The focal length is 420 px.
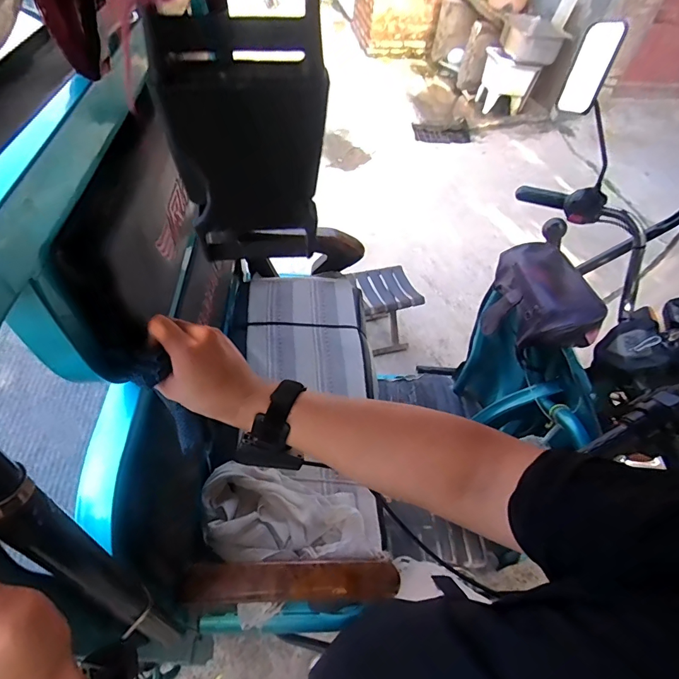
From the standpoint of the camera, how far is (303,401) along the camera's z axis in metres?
0.41

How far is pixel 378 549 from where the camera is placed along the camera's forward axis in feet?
2.23

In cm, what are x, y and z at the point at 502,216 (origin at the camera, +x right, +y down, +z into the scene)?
(91.4, -68.7, 244.3)

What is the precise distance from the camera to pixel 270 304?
1.04 meters

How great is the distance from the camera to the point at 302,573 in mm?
588

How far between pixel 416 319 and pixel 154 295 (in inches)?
63.01

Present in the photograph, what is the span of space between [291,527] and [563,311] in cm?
67.4

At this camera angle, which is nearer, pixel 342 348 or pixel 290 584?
pixel 290 584

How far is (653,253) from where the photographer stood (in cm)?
126.5

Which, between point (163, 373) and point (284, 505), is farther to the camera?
point (284, 505)

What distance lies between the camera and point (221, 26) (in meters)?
0.85

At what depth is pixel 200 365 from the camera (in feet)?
1.27

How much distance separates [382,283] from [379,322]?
0.30 metres

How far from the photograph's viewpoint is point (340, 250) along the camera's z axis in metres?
1.10

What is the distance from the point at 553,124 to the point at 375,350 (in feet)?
5.54

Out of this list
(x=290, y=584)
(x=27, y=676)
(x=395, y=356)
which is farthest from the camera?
(x=395, y=356)

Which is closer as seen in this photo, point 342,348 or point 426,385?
point 342,348

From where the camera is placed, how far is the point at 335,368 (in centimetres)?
96.9

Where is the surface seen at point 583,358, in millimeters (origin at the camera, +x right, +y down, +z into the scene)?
(513, 42, 903)

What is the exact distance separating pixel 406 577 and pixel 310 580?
285mm

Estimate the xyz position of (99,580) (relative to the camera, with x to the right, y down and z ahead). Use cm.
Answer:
(-19.3, 19.3, 32.0)

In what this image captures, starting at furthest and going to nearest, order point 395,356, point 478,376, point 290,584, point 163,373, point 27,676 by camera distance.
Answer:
point 395,356 → point 478,376 → point 290,584 → point 163,373 → point 27,676

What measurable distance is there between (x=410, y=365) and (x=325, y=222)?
1049 millimetres
